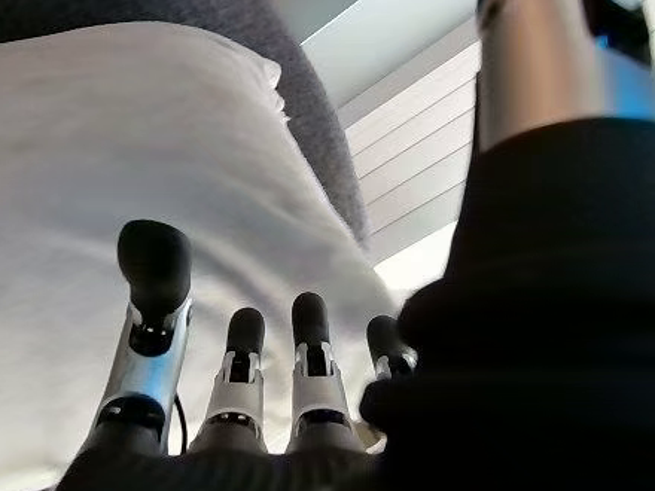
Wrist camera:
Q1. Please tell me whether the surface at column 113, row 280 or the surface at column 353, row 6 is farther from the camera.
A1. the surface at column 353, row 6

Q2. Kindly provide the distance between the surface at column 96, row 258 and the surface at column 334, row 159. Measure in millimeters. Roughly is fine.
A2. 419 mm

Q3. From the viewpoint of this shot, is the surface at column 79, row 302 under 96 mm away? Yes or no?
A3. no

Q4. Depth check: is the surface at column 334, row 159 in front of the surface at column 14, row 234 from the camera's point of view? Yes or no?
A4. no

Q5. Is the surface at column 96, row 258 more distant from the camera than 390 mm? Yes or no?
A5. no

